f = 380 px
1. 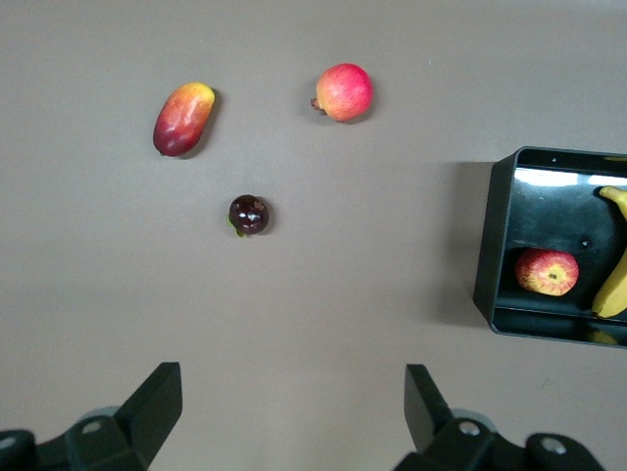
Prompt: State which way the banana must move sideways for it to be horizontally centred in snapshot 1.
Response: left

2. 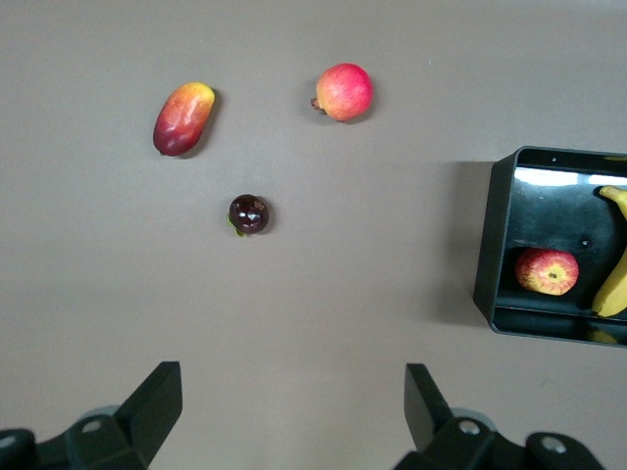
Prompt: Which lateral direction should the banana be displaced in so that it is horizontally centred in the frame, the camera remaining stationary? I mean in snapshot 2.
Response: left

